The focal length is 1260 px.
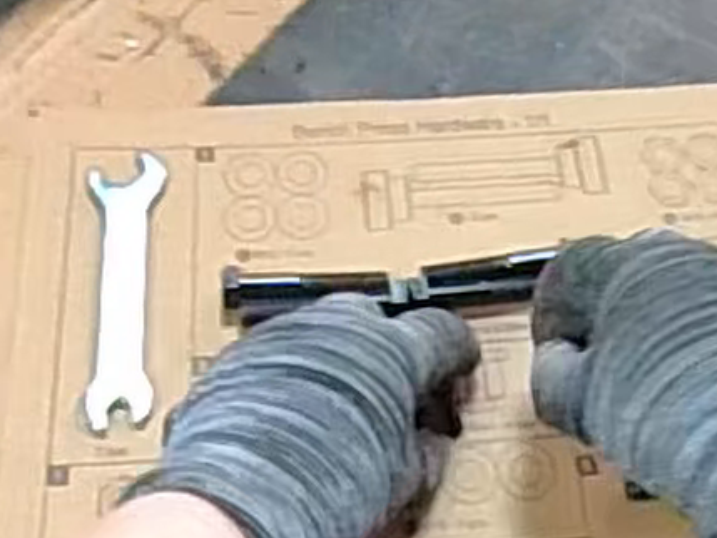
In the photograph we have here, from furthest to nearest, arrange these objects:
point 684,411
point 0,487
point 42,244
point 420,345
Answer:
1. point 42,244
2. point 0,487
3. point 420,345
4. point 684,411

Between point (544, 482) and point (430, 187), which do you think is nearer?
point (544, 482)

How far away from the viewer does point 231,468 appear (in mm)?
334

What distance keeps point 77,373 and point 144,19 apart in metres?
0.188

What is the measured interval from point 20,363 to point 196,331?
61 millimetres

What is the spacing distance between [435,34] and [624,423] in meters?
0.266

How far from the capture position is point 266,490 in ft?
1.089

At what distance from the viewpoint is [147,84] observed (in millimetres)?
544

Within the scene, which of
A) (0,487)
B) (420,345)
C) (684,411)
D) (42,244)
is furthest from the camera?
(42,244)

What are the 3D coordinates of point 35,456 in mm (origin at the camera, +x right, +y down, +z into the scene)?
(-108, 63, 434)

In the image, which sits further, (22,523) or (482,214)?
(482,214)

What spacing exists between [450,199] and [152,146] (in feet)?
0.393

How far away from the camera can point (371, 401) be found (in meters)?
0.359

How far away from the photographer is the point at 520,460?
434mm

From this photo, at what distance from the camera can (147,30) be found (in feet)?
1.846

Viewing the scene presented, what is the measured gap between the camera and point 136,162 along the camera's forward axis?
0.498 meters

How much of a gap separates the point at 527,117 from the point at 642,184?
5.5 centimetres

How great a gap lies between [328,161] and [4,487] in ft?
0.565

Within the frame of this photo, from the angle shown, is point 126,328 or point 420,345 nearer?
point 420,345

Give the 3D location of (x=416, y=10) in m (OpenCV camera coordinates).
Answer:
(0.027, -0.118, 0.569)

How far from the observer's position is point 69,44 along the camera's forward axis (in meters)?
0.559

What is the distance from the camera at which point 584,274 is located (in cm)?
37.3

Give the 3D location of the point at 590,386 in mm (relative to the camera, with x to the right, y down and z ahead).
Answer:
(66, 34, 357)
